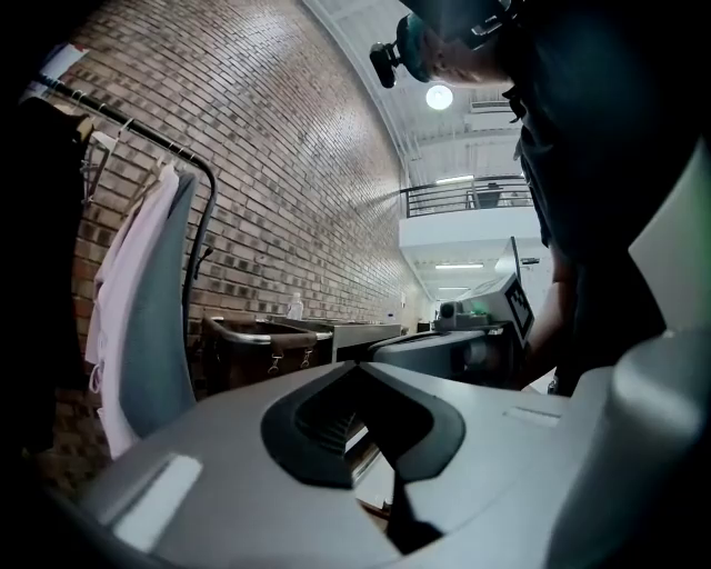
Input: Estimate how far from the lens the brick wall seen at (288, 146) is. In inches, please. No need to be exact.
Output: I'd estimate 35 in.
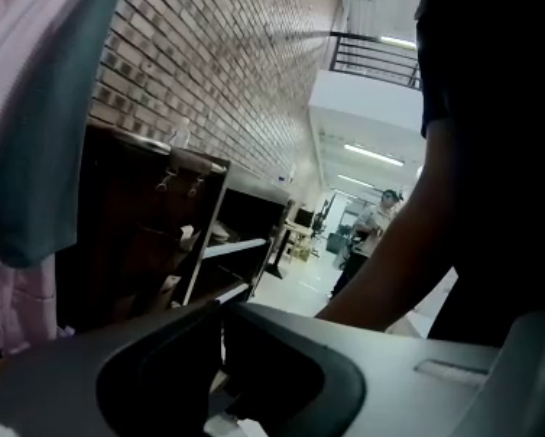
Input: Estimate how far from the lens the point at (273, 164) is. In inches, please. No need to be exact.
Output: I'd estimate 99 in.
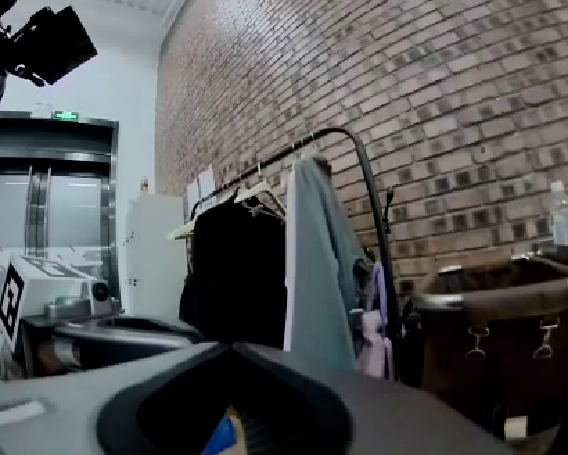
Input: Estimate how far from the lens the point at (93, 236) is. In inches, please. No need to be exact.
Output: I'd estimate 76 in.
